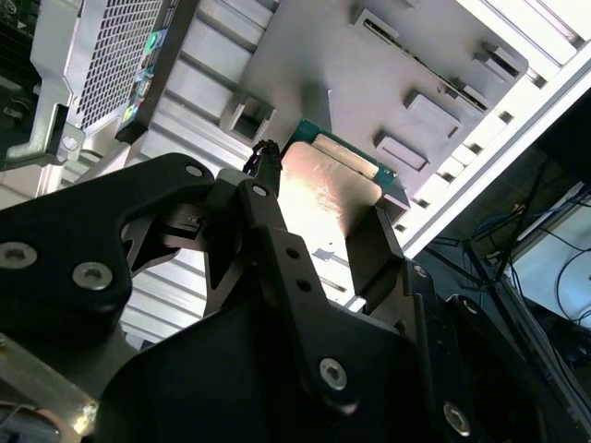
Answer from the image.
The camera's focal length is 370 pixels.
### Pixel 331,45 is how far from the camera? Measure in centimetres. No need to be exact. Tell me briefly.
Seen from the camera, pixel 331,45 lies at a depth of 32 centimetres.

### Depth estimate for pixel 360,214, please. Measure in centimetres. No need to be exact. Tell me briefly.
In this image, the depth of pixel 360,214 is roughly 16 centimetres.

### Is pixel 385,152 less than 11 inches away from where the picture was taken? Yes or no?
no

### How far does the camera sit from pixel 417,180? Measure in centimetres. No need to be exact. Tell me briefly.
In camera coordinates, pixel 417,180 has a depth of 39 centimetres.

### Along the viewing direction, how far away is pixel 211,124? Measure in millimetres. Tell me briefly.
The z-distance from the camera to pixel 211,124 is 372 millimetres.

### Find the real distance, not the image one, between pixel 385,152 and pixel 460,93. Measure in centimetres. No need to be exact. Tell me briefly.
Taking depth into account, pixel 385,152 and pixel 460,93 are 8 centimetres apart.

